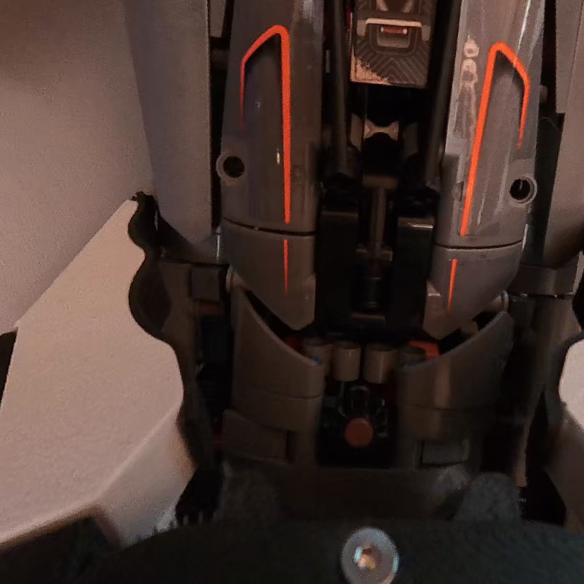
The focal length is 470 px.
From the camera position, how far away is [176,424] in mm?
75

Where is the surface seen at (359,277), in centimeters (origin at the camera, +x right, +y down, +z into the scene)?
(1.7, -0.4, 11.2)

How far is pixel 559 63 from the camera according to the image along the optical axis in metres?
0.090

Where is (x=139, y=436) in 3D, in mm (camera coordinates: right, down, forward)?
(-20, 19, 73)

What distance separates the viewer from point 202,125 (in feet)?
0.346

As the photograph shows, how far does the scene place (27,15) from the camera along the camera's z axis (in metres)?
0.146

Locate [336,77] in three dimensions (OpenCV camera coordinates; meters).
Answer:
(0.010, -0.046, 0.094)

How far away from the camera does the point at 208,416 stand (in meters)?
0.140

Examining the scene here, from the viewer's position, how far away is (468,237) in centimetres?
9.8

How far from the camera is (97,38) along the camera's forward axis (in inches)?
6.01

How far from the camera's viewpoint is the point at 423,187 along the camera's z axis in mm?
99

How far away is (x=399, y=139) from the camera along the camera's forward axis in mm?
102
